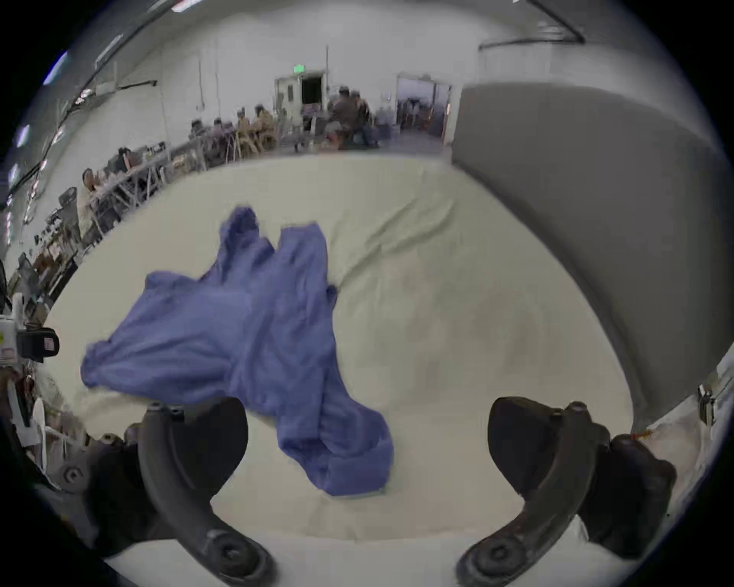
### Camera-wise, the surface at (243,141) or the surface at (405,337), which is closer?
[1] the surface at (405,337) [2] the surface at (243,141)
[1]

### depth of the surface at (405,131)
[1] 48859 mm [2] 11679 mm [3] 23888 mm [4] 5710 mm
[4]

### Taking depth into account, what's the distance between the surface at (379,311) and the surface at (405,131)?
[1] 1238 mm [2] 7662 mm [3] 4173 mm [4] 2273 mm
[2]

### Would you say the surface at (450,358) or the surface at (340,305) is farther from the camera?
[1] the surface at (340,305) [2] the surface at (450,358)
[1]

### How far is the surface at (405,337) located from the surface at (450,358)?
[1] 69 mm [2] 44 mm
[1]

